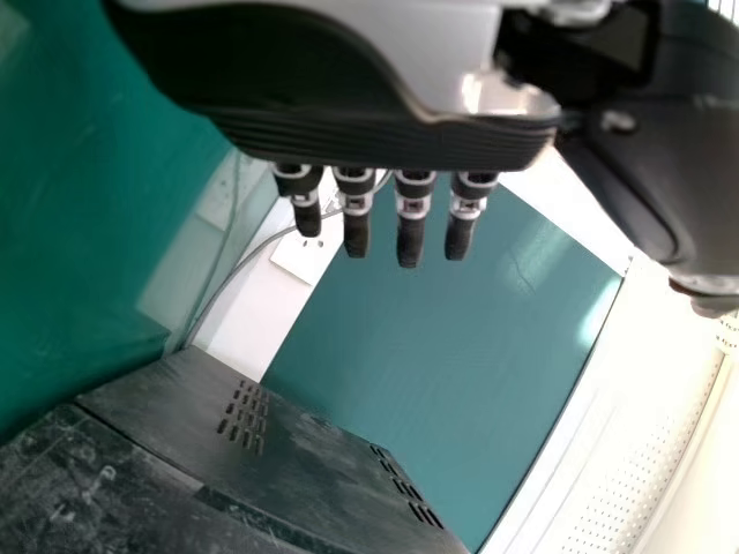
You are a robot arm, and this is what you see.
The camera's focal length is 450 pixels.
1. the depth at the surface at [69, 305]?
around 0.162 m
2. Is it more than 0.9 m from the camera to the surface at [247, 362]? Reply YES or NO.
NO
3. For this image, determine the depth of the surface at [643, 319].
around 0.713 m
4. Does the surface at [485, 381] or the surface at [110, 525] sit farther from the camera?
the surface at [485, 381]
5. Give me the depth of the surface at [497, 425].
around 0.628 m
